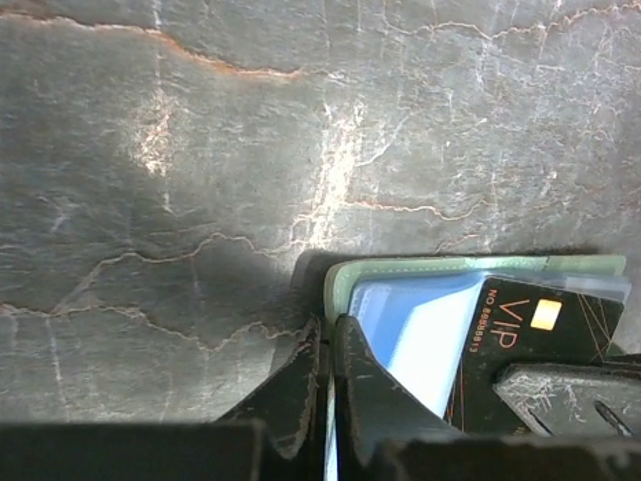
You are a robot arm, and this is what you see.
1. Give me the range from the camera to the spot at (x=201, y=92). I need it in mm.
113
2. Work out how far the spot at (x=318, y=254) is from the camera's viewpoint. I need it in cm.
14.5
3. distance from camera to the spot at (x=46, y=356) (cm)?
11.5
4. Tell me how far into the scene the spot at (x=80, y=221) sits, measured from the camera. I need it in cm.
10.9
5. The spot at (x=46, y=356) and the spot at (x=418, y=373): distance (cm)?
11.3
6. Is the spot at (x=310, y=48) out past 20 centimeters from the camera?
No
